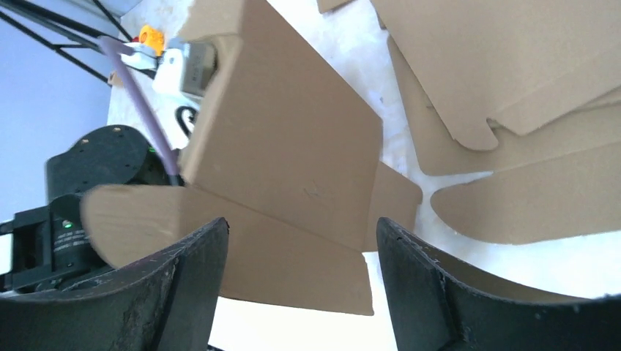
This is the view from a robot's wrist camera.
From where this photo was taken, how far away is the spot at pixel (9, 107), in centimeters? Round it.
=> 67 cm
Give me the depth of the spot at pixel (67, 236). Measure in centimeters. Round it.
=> 24 cm
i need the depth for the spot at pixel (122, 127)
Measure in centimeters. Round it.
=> 22 cm
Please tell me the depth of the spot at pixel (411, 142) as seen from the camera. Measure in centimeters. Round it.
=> 31 cm
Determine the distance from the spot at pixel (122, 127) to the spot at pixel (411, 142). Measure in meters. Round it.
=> 0.25 m
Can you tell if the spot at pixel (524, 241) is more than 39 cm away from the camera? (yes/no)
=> no
